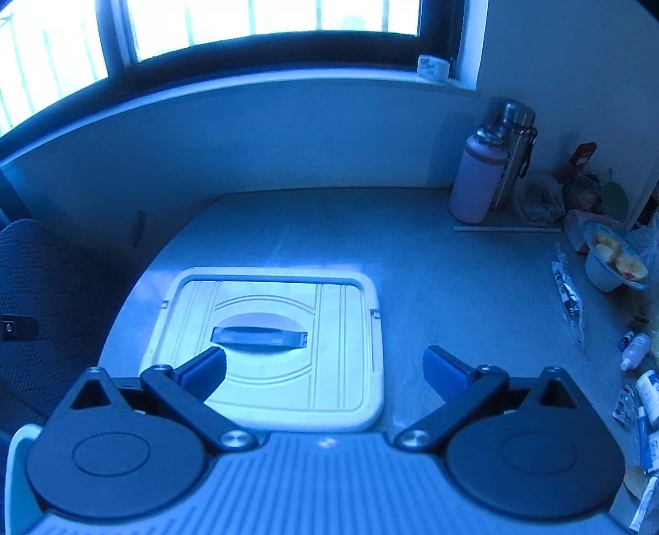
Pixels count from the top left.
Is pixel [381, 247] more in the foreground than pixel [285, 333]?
no
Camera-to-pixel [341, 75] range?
around 45.9 cm
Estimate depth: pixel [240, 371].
around 34.9 cm
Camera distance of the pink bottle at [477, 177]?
around 48.6 cm
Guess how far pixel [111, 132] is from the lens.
around 49.2 cm
